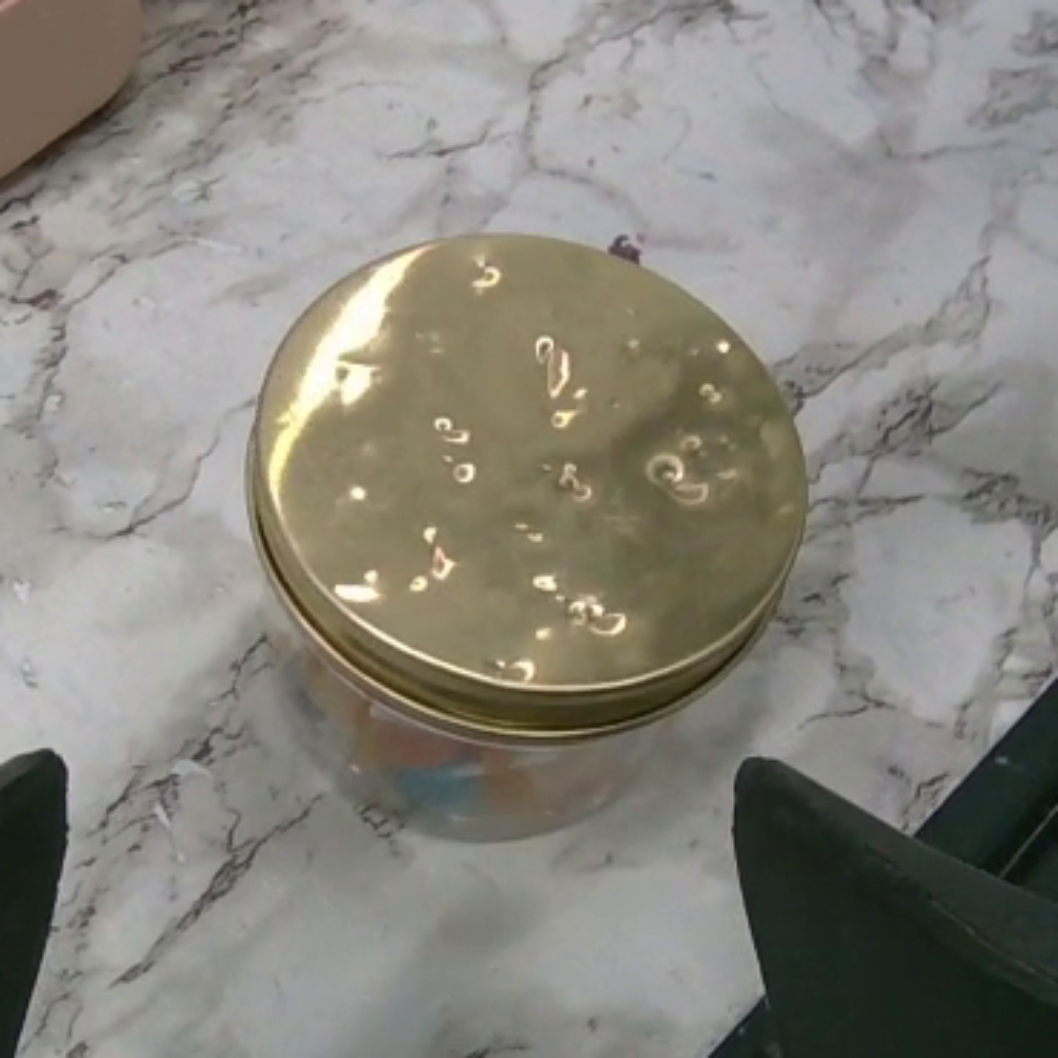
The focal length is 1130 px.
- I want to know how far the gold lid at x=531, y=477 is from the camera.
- The gold lid at x=531, y=477 sits about 0.163 m away.
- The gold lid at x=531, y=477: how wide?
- Looks like 0.080 m.
